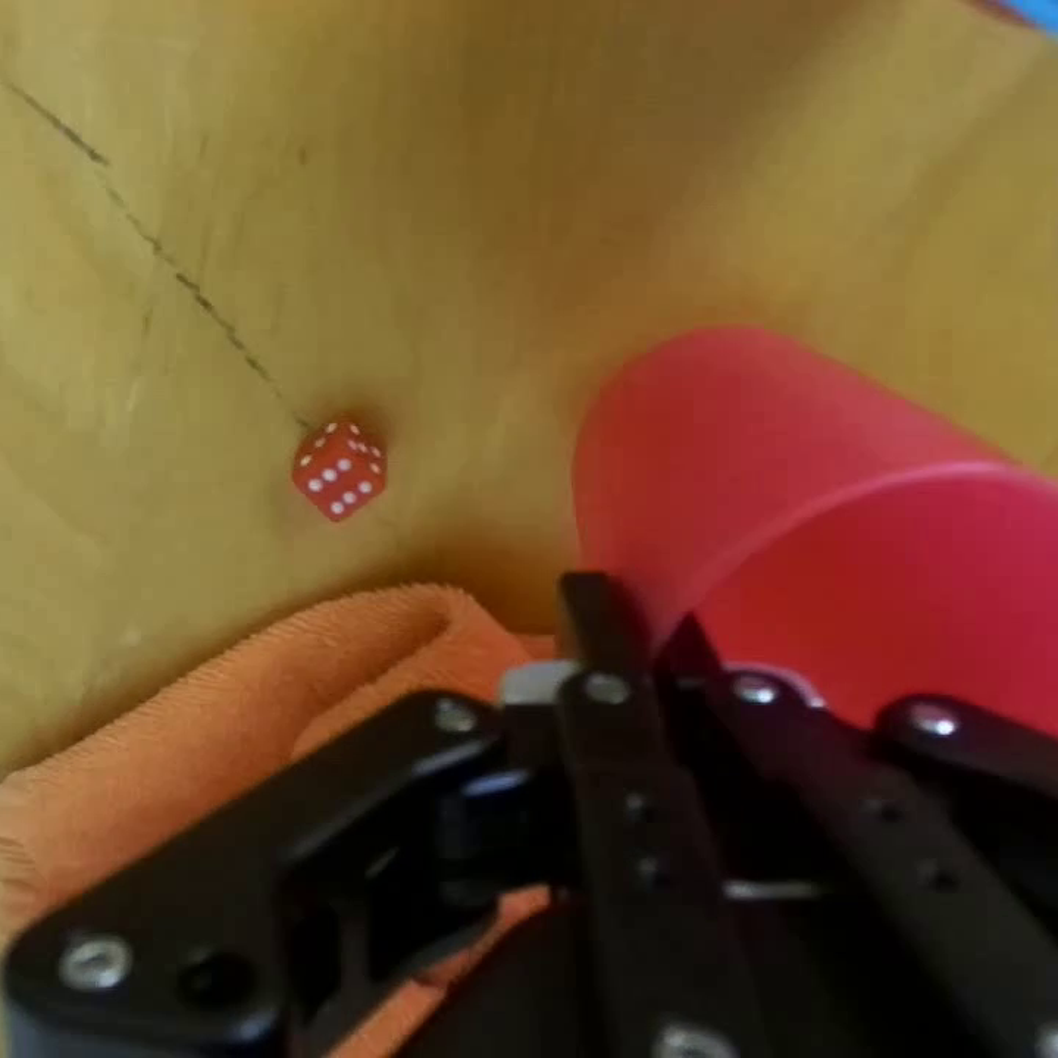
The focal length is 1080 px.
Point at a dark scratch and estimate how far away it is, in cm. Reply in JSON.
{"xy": [199, 296], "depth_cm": 22.3}
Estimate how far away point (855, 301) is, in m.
0.225
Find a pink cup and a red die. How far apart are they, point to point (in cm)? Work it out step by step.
Pink cup: at (766, 425), depth ≈ 16.2 cm
Red die: at (340, 468), depth ≈ 22.9 cm
Offset across the image ≈ 6.9 cm
Depth offset = 22.9 - 16.2 = 6.7 cm
Total distance = √(offset across the image² + depth offset²) = √(6.9² + 6.7²) = 9.6 cm
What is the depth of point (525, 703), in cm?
13.4
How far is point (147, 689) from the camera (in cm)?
28.2
